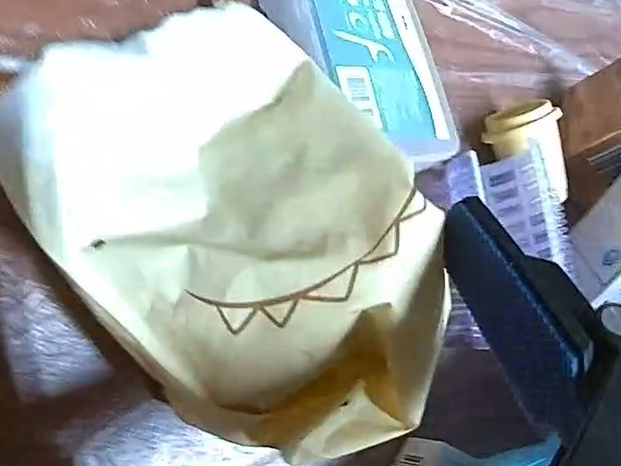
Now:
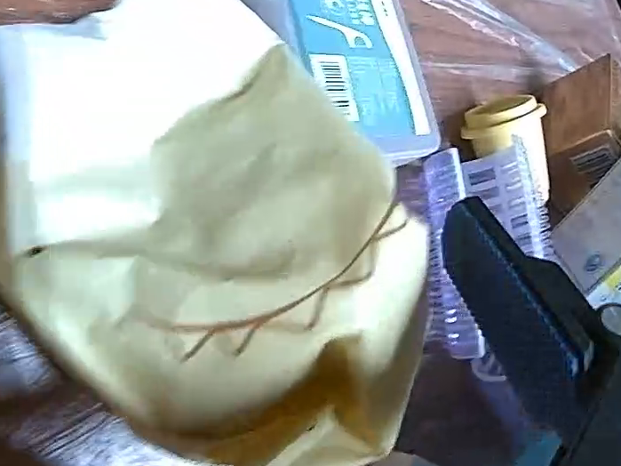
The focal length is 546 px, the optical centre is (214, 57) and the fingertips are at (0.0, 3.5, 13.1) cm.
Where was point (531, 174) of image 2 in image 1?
[548, 175]
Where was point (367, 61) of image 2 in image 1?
[389, 73]
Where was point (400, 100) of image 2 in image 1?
[421, 108]
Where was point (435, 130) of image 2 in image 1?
[455, 135]
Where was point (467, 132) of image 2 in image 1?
[487, 136]
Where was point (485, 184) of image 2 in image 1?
[505, 185]
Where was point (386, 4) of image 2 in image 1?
[407, 19]
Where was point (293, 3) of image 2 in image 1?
[319, 20]
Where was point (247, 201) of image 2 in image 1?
[284, 195]
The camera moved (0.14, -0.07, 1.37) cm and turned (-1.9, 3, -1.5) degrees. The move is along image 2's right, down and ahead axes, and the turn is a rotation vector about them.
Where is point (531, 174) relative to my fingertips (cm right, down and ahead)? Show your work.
Same point in image 1: (548, 175)
Lens distortion: too large to triangulate
Depth by eye ≈ 16.9 cm
Right of the camera ≈ 11.4 cm
Down from the camera ≈ 4.2 cm
From the fingertips = (right, down, depth) - fingertips = (11.4, 4.2, 16.9) - (0.0, 3.5, 13.1) = (11.4, 0.7, 3.8) cm
Between the fingers? no
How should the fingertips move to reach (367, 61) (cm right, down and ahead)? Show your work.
Same point in image 1: (389, 73)
Lens distortion: small
Without the rotation = (389, 73) rotated by (1.9, -3, 1.5) degrees = (358, 59)
Parallax in x = 358 - 367 = -9 px, too small to triangulate
Depth by eye ≈ 16.4 cm
Right of the camera = (x - centre x) * depth / focal length = (367 - 214) * 16.4 / 546 = 4.6 cm
Down from the camera = (y - centre y) * depth / focal length = (61 - 57) * 16.4 / 546 = 0.1 cm
From the fingertips = (right, down, depth) - fingertips = (4.6, 0.1, 16.4) - (0.0, 3.5, 13.1) = (4.6, -3.4, 3.3) cm
Between the fingers? no
